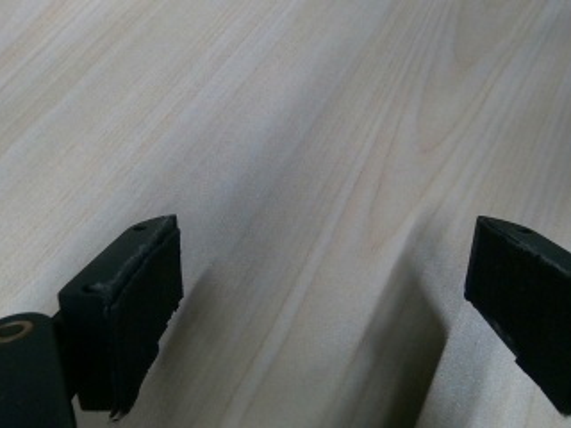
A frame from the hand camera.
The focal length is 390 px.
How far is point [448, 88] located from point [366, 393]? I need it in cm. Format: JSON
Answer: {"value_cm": 10.2}
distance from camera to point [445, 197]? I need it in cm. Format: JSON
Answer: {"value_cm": 12.1}
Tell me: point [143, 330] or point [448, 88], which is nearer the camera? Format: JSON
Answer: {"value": "point [143, 330]"}
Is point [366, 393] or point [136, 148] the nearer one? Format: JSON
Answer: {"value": "point [366, 393]"}
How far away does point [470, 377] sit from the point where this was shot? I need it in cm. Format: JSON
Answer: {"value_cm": 10.6}
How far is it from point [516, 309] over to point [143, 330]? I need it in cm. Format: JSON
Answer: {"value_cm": 7.2}
